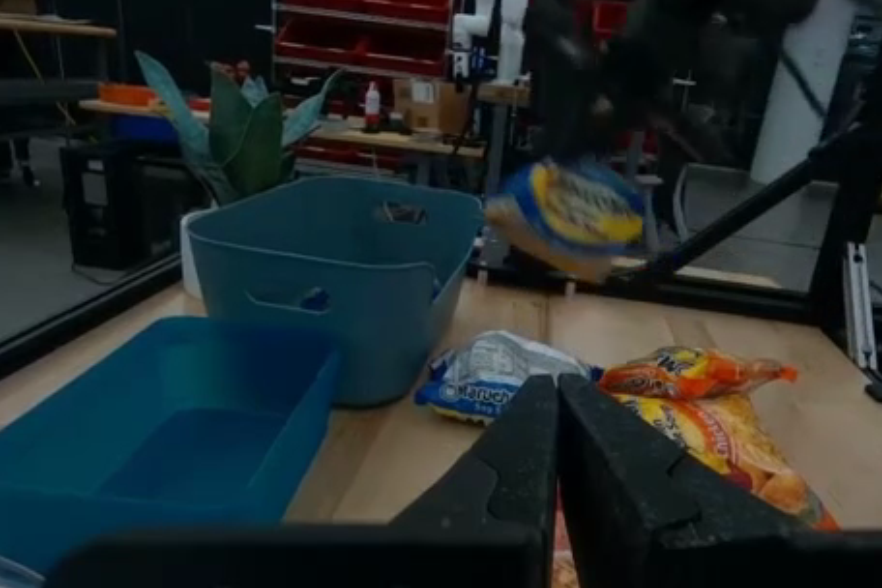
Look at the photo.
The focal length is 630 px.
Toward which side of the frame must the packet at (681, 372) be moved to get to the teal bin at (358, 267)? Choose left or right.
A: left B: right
A
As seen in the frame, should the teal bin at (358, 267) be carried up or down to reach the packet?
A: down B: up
A
